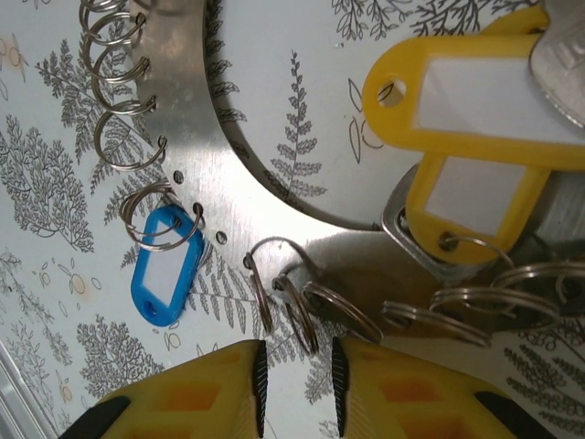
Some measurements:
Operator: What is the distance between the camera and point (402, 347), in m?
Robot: 0.090 meters.
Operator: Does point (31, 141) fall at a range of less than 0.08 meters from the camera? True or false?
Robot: False.
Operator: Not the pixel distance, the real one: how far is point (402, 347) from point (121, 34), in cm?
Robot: 12.5 centimeters.
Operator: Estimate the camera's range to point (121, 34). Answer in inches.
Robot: 4.4 inches.
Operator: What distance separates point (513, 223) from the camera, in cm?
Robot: 6.6 centimeters.
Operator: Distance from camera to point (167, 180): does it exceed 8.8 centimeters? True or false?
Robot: True.
